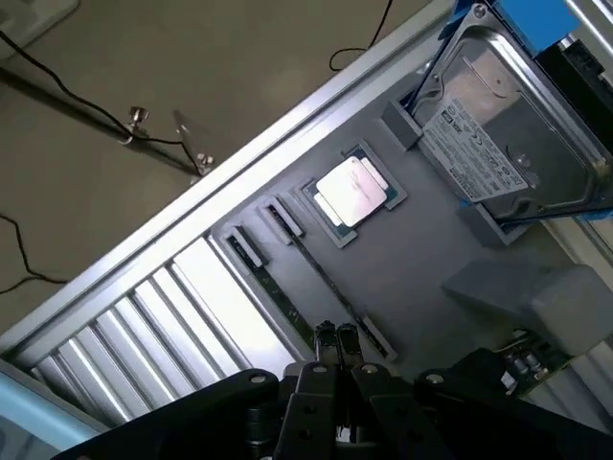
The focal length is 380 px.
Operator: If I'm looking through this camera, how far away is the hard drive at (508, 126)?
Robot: 17.2cm
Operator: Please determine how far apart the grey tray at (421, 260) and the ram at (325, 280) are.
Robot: 7.5cm
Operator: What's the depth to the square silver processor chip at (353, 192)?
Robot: 27.6cm
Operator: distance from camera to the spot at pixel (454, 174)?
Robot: 25.8cm
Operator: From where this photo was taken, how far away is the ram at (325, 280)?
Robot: 28.7cm
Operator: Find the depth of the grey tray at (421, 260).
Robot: 28.5cm
